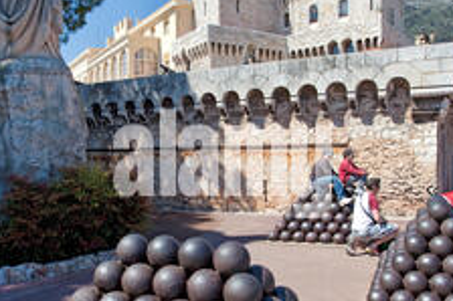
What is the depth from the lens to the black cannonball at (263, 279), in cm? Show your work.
Edge pixels: (252, 264), (272, 292)
Physical span across the view ≈ 20.6 cm
Span in the image = √((272 - 252)² + (292 - 264)²) = 34 px
Focal length ≈ 430 px
Depth = focal length × physical span / span in the image = 430 × 20.6 / 34 = 260.5 cm
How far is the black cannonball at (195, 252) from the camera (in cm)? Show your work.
Edge pixels: (177, 254), (212, 254)
Physical span across the view ≈ 20.8 cm
Span in the image = 212 - 177 = 35 px
Depth = focal length × physical span / span in the image = 430 × 20.8 / 35 = 255.5 cm
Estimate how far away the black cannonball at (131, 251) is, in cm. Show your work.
Edge pixels: (115, 248), (146, 248)
Physical span across the view ≈ 20.1 cm
Span in the image = 146 - 115 = 31 px
Depth = focal length × physical span / span in the image = 430 × 20.1 / 31 = 278.8 cm
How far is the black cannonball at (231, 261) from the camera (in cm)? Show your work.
Edge pixels: (212, 258), (250, 258)
Physical span across the view ≈ 22.1 cm
Span in the image = 250 - 212 = 38 px
Depth = focal length × physical span / span in the image = 430 × 22.1 / 38 = 250.1 cm
